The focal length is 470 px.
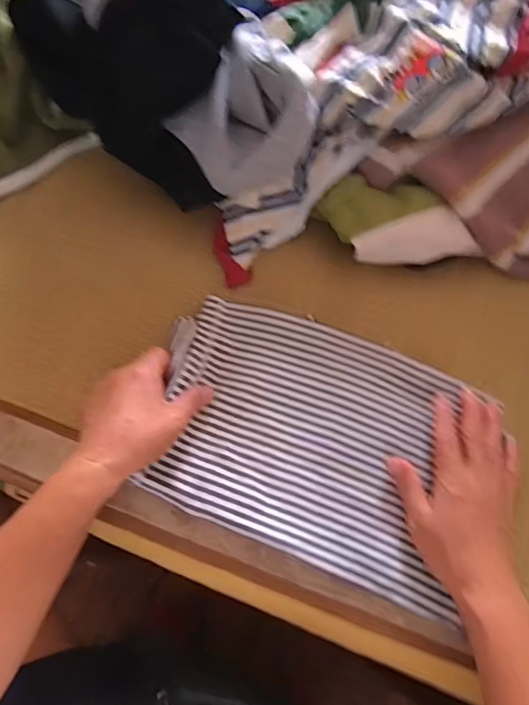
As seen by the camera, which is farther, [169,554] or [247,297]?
[247,297]

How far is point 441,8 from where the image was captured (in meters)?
0.45

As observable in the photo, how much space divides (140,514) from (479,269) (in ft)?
1.40

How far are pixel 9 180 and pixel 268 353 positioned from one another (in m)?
0.36

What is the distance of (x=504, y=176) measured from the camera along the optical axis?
489 mm

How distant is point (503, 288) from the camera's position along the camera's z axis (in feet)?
1.65

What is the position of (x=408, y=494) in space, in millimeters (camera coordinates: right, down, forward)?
(125, 122, 420)

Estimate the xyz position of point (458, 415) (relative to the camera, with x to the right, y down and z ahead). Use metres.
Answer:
(0.178, 0.057, 0.441)

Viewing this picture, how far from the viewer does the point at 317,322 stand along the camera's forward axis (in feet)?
1.57

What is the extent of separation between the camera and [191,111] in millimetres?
436

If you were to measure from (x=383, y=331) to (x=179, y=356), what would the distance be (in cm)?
21.1

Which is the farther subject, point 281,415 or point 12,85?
point 12,85

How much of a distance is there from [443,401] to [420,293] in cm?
12.4

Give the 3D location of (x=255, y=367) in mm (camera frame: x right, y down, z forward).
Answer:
(-9, 14, 465)

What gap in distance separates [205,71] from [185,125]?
0.05 meters

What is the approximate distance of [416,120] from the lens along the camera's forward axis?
44.3cm

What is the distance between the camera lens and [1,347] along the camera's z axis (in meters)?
0.47

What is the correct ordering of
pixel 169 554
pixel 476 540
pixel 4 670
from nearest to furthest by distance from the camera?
pixel 4 670 → pixel 476 540 → pixel 169 554

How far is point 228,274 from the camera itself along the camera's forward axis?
0.50m

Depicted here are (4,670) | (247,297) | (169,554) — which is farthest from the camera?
(247,297)

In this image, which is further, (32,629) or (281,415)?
(281,415)

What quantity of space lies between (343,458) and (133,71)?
420 mm

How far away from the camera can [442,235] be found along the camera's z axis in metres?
0.48
